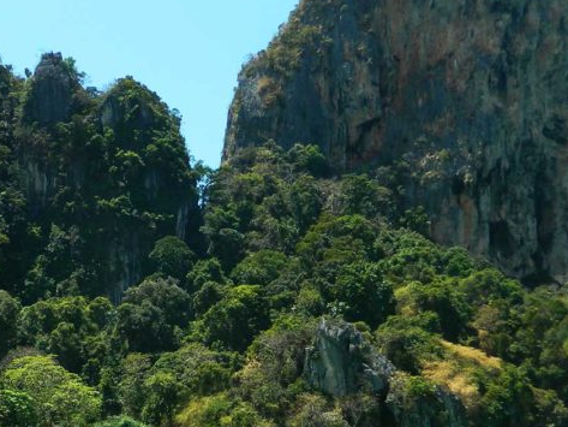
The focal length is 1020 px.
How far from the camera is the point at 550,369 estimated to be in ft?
250

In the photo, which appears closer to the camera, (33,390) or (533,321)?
(33,390)

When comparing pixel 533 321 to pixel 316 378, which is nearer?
pixel 316 378

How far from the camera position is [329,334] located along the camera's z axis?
66.5m

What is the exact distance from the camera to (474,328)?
79570mm

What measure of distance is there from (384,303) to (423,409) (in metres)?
13.5

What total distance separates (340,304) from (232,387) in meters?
13.1

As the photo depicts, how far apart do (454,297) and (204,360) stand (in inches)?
845

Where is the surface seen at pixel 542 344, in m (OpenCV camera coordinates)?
(19.18, 9.85, 77.97)

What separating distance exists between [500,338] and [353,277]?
38.4 feet

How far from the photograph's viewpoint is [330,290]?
79.0m

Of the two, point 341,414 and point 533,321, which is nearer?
point 341,414

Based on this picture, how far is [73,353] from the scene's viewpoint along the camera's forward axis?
77.4m

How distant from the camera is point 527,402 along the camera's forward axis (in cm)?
7404

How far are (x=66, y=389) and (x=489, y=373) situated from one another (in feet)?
96.7

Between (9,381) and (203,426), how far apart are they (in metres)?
13.9

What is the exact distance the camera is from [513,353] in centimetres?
7740

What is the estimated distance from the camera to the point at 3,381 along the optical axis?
66.8m

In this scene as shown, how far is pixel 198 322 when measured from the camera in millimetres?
78064

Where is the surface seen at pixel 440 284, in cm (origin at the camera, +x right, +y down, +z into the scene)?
(1215, 561, 8128)

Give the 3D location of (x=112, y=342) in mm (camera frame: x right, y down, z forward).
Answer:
(-13213, 9913, 77358)
